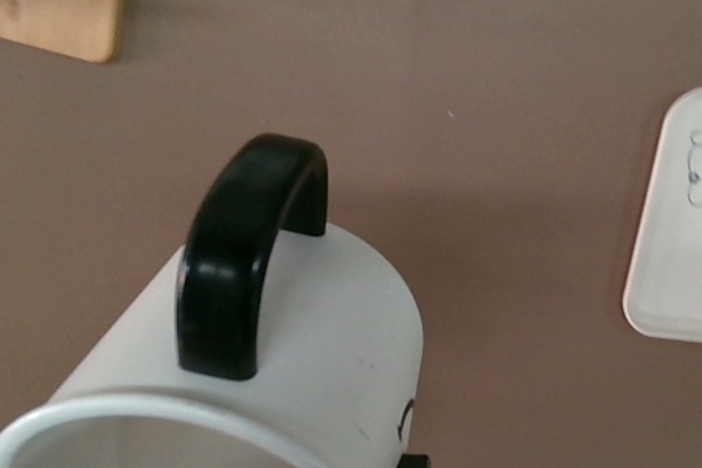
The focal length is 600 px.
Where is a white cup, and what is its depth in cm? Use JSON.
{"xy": [148, 456], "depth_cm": 18.2}
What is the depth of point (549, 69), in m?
0.486
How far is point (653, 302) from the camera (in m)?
0.542
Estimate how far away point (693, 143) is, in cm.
50.2
